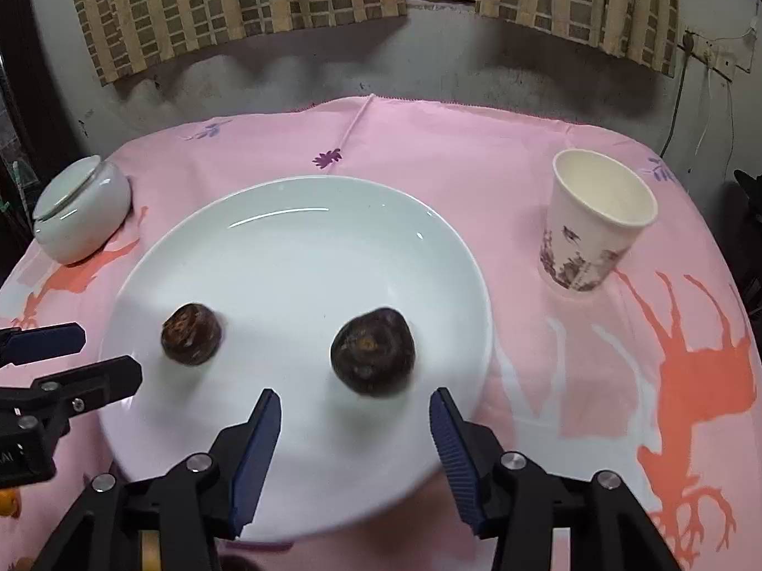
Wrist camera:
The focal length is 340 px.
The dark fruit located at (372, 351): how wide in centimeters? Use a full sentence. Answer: The real-world width of the dark fruit located at (372, 351) is close to 4 cm.
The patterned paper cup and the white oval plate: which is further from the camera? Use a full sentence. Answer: Seen from the camera, of the patterned paper cup and the white oval plate the further one is the white oval plate.
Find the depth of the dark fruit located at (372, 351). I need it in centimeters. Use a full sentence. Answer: Measured from the camera, the dark fruit located at (372, 351) is 17 cm away.
